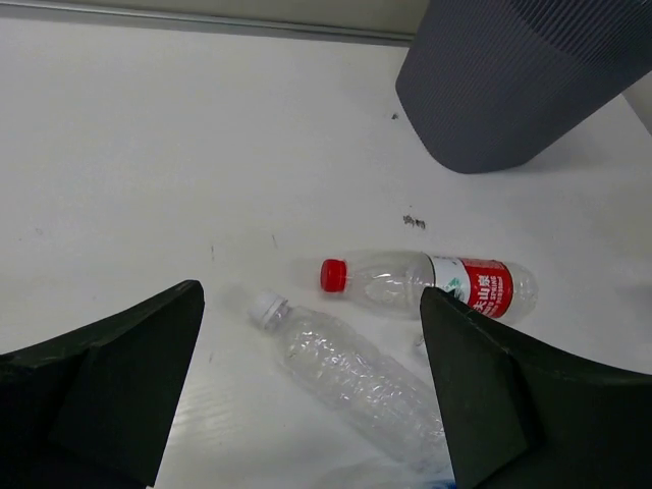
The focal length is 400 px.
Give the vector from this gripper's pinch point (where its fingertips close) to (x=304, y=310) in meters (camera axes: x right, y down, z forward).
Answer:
(-0.015, 0.044, 0.244)

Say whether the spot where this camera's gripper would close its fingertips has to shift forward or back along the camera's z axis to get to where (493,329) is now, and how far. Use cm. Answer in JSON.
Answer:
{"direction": "back", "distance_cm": 5.1}

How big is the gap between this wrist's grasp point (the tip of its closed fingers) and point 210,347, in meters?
0.238

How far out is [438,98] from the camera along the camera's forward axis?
19.35 inches

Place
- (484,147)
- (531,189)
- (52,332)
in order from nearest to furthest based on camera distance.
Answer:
(52,332), (484,147), (531,189)

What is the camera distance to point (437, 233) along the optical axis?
0.482m

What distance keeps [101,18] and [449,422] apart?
23.17 inches

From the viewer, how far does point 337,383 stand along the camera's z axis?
37.1 cm

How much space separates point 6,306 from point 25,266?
36 millimetres

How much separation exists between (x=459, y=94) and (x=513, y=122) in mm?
69

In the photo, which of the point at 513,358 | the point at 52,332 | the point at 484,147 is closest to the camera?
the point at 513,358

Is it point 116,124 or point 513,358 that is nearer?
point 513,358

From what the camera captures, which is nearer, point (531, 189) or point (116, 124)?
point (116, 124)

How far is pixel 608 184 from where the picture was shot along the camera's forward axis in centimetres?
62.0

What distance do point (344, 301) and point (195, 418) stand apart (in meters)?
0.174

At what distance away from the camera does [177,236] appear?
391 mm

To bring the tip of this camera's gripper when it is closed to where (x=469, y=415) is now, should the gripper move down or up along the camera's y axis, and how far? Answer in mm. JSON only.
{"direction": "down", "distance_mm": 25}

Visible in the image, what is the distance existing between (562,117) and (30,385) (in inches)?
20.87

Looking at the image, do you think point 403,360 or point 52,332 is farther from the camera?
point 403,360

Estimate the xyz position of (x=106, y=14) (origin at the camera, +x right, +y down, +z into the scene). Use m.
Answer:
(-0.273, -0.290, 0.492)

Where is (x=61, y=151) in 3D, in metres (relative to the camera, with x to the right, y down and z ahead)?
(-0.265, -0.097, 0.397)

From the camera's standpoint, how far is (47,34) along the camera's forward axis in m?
0.455

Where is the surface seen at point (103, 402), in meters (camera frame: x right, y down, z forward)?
(-0.048, 0.033, 0.085)

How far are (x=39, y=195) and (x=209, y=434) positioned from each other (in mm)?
271

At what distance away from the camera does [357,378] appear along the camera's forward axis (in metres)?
0.379

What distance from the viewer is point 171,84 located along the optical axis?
1.547ft

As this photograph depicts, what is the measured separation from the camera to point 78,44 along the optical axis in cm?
46.1
